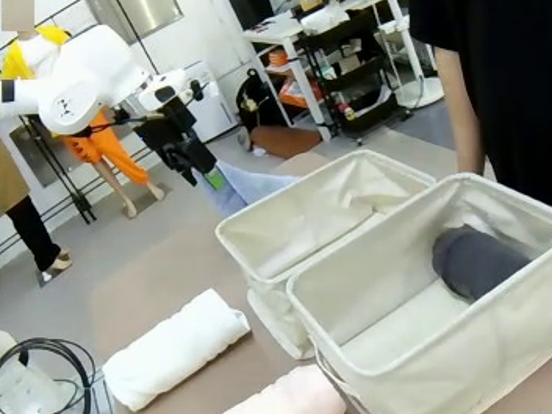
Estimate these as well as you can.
* **range to the dark grey towel located at (477, 260):** 25.2 inches
* **farther from lens, the point at (534, 46) or the white towel located at (175, 346):** the white towel located at (175, 346)
* **viewer distance to the point at (114, 191):** 162.4 inches
* **measured distance the white towel located at (175, 346) to the dark grey towel located at (477, 260):** 16.8 inches
* **camera depth of the point at (227, 324):** 30.9 inches
* **depth to the point at (365, 317):** 28.4 inches
* **the point at (53, 377) camera range:** 44.0 inches
